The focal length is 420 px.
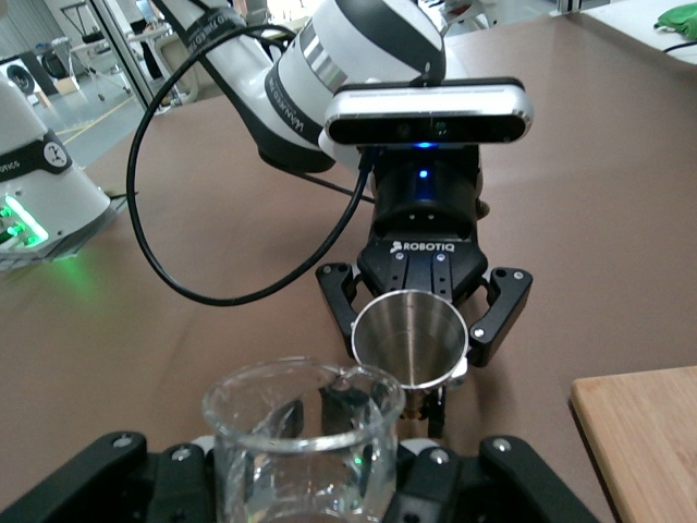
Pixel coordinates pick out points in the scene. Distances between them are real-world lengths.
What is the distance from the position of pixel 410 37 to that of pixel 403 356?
20.6cm

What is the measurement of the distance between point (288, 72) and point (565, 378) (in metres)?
0.30

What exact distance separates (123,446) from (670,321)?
35.9 centimetres

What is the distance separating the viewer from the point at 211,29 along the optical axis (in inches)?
13.65

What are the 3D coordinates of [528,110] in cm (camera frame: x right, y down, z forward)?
(8.0, -6.9, 18.9)

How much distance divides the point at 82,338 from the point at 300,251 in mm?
262

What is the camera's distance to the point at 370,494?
9.1 centimetres

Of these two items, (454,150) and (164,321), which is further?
(164,321)

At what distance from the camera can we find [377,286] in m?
0.22

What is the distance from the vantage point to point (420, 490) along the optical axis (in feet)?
0.31

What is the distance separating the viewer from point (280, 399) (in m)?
0.15

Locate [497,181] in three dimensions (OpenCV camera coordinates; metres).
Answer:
(0.179, -0.100, 0.516)

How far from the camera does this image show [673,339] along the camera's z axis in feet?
0.98

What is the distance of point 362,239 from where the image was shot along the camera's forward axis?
486 millimetres

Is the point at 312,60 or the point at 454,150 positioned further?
the point at 312,60

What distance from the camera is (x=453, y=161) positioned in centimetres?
23.8

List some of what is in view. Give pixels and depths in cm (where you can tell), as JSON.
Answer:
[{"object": "steel cup", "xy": [413, 339], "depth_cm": 18.8}, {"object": "beaker", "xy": [300, 437]}]
